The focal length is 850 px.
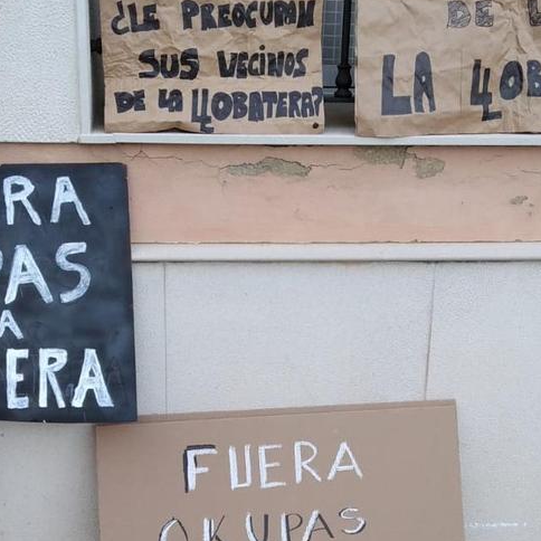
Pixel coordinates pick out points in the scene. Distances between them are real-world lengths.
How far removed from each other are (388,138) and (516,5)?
600 mm

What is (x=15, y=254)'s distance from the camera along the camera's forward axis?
2.60 m

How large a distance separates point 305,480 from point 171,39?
1506mm

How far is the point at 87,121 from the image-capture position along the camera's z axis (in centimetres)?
268

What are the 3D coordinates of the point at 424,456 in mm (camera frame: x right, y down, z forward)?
(527, 639, 2919)

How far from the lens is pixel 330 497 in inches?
113

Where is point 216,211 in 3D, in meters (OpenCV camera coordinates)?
(-0.18, -0.19, 2.79)

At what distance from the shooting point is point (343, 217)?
2.84m

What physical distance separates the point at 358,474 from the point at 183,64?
4.84 feet

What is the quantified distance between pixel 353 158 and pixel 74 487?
1.47 meters

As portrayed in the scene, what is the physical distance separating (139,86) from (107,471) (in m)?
1.25

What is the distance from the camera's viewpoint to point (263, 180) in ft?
9.16

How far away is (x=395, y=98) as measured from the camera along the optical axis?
2.78 meters

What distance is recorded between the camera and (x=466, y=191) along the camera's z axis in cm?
287

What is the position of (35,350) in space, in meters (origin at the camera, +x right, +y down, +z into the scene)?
(-0.73, 0.25, 2.62)

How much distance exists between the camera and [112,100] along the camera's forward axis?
2723mm

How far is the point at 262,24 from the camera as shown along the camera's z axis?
9.07 ft

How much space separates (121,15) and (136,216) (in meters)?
0.63
